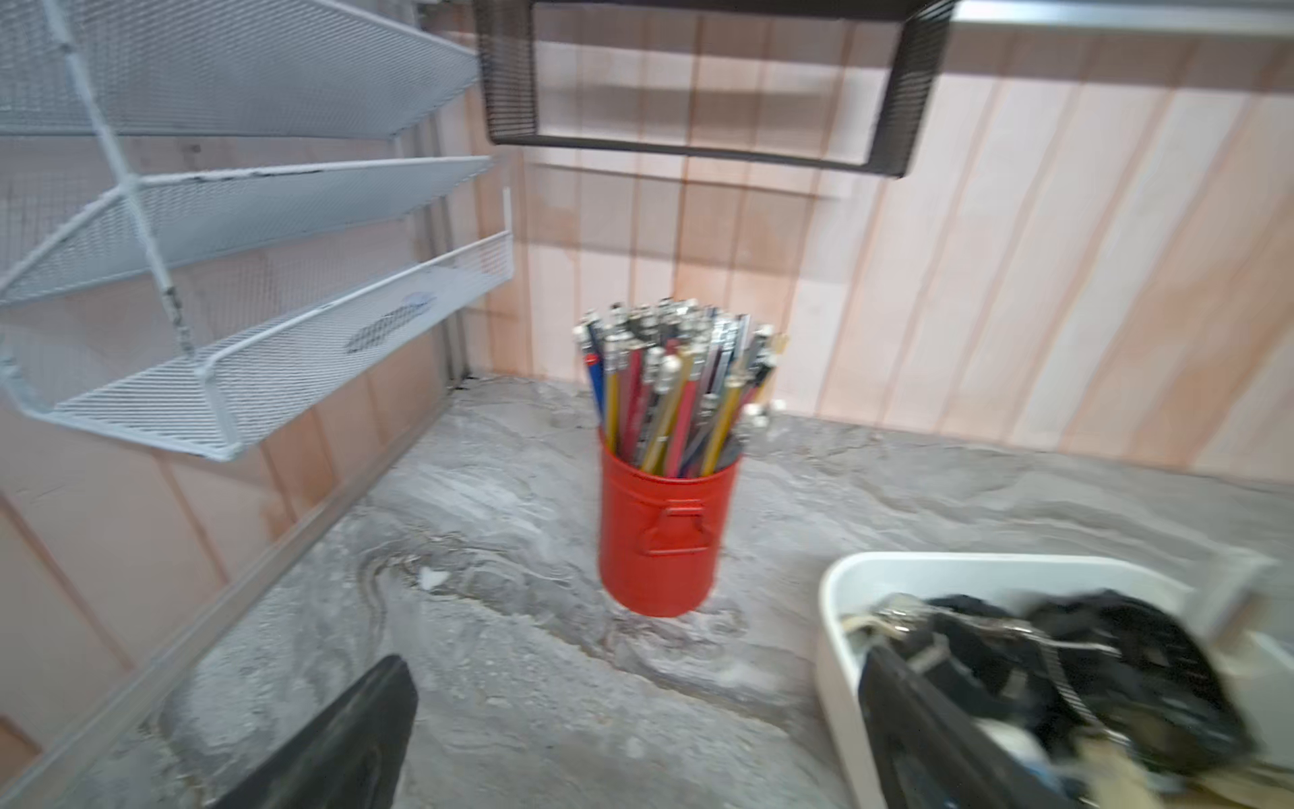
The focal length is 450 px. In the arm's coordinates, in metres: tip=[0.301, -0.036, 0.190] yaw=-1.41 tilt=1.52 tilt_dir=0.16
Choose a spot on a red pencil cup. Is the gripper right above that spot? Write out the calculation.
Red pencil cup: pixel (662, 515)
Where the gripper would land: below the image
Offset right in the image ≈ 0.020 m
Offset up in the image ≈ 0.139 m
Image right, in the arm's axes = (cos(yaw), sin(yaw)) = (cos(-1.41), sin(-1.41)) = (0.160, -0.987)
Image up, in the arm's axes = (-sin(yaw), cos(yaw)) = (0.987, 0.160)
Move = offset right · image right + offset up · image up = 0.020 · (0.160, -0.987) + 0.139 · (0.987, 0.160) = (0.140, 0.003) m
Goal = tip + move = (0.301, -0.036) + (0.140, 0.003) = (0.441, -0.033) m
Distance to move = √(0.140² + 0.003²) = 0.140 m
Lined up (within 0.02 m)? 0.140 ≥ 0.02, so no
